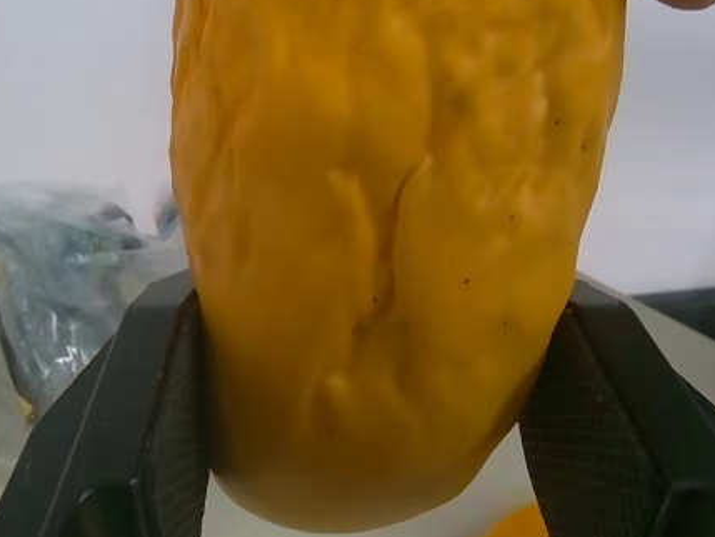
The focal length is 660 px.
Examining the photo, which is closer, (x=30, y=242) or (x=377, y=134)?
(x=377, y=134)

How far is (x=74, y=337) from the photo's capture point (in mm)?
367

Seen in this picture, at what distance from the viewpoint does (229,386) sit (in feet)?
0.246

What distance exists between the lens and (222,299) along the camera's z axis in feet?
0.235

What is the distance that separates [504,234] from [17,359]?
13.86 inches

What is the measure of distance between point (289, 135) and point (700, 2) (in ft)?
0.150

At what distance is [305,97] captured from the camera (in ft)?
0.198

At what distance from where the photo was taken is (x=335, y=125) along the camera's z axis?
61 mm

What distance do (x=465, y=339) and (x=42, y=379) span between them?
337mm

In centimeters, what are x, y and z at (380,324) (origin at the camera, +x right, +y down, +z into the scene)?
(0.2, 0.6, 6.7)

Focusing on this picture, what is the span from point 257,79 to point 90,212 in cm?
43.8

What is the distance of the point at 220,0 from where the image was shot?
63 mm

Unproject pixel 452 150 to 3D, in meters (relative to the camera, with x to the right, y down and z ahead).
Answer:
(0.009, -0.011, 0.063)

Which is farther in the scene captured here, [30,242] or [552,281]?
[30,242]

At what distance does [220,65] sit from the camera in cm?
6.4

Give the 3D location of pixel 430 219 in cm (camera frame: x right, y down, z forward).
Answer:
(0.7, -0.5, 6.3)

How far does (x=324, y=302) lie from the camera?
0.217ft

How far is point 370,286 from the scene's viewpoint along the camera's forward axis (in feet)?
0.214
